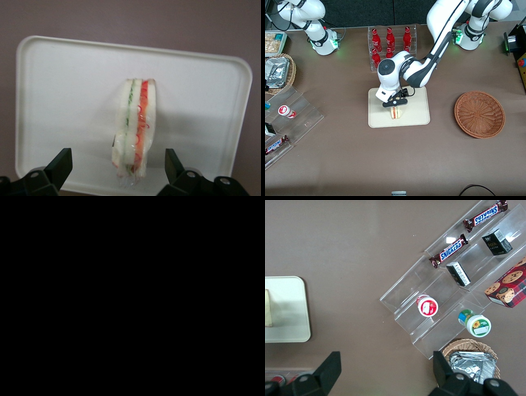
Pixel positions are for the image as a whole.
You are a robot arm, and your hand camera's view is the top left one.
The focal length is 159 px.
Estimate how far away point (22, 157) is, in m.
0.295
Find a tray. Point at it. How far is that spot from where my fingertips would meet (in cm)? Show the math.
Where the fingertips would meet: at (119, 150), depth ≈ 16.3 cm
Tray: at (61, 81), depth ≈ 27.2 cm
Forward = object depth − fingertip depth = 27.2 − 16.3 = 10.9 cm
Right of the fingertips ≈ -10.8 cm
Down from the fingertips ≈ -8.4 cm
Total distance = √(forward² + right² + down²) = √(10.9² + (-10.8)² + (-8.4)²) = 17.5 cm
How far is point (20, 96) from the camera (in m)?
0.280
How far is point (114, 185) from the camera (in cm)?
29.0
